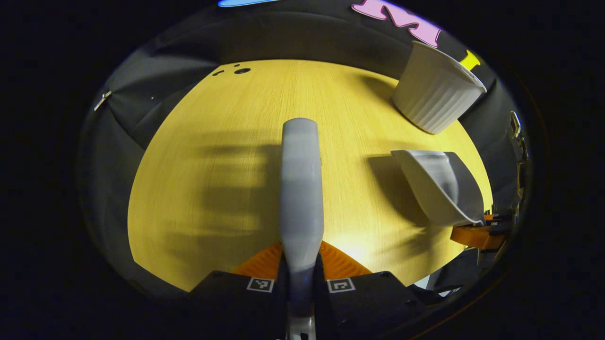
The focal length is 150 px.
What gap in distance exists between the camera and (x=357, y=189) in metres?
0.199

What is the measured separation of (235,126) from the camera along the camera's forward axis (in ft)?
0.770

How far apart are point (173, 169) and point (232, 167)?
0.118m

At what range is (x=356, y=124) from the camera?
261 mm

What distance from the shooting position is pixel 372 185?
0.670ft

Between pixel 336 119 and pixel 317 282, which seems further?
pixel 336 119

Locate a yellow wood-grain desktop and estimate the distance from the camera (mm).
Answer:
(227, 156), 206 mm

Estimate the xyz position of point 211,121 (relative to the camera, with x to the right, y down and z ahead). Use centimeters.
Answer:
(-17.4, -11.4, 23.9)

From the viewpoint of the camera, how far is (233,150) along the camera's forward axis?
21.2 centimetres

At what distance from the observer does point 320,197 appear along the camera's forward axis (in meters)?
0.112

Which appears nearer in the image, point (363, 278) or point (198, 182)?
point (363, 278)

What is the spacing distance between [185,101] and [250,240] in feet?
1.382

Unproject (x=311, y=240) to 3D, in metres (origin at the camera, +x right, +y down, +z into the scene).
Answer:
(0.007, 0.054, 0.096)

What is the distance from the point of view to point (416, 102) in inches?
9.52

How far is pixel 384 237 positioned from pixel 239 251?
0.619 feet

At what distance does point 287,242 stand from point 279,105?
0.269 meters

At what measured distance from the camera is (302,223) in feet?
0.329

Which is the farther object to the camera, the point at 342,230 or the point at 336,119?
the point at 336,119
